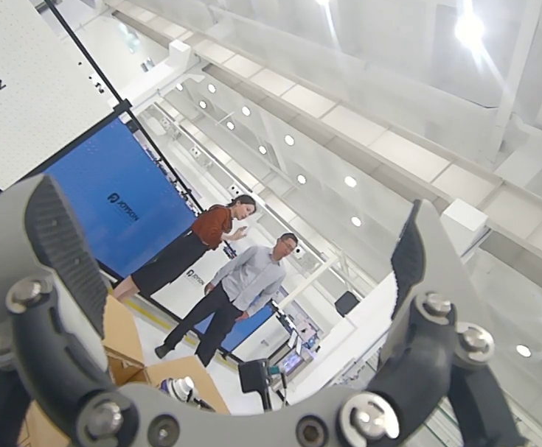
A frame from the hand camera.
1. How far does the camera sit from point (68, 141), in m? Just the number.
2.30
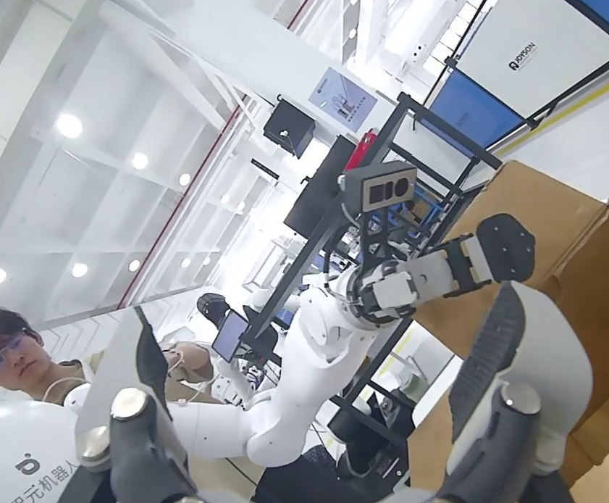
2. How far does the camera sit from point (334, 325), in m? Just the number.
0.43
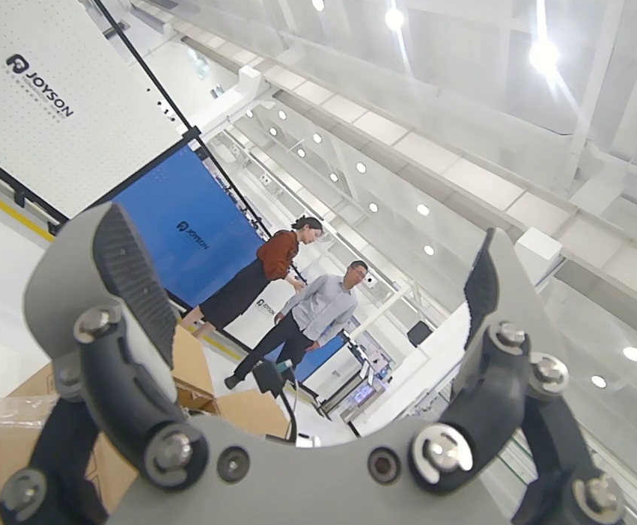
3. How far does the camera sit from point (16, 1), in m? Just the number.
1.48
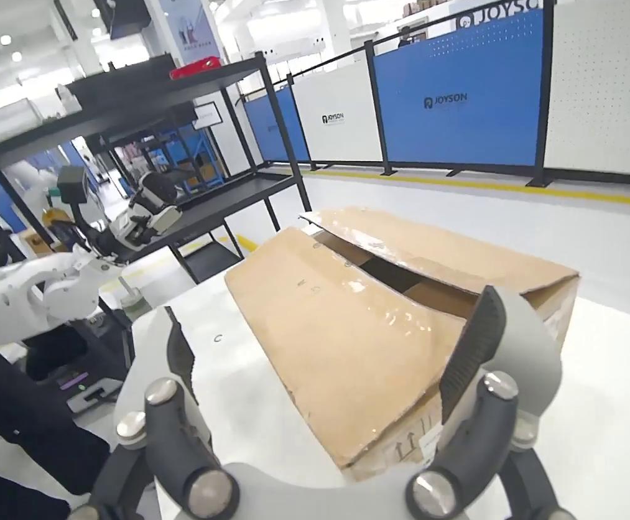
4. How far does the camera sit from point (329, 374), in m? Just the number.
0.21
